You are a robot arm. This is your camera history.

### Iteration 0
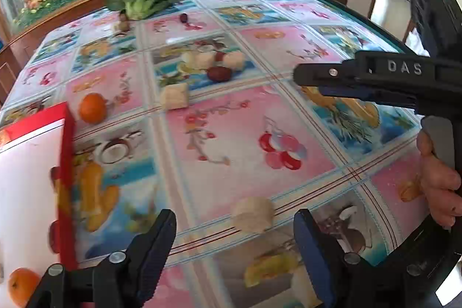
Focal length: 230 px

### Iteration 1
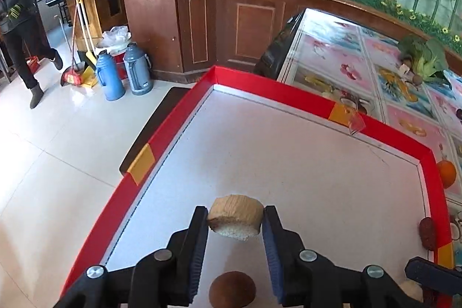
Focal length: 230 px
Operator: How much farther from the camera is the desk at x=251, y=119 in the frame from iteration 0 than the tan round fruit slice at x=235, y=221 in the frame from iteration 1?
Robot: 4.4 in
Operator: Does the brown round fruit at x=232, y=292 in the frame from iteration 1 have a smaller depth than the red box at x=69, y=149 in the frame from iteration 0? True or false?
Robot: True
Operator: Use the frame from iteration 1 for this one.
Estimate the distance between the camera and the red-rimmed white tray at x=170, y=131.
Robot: 6.6 in
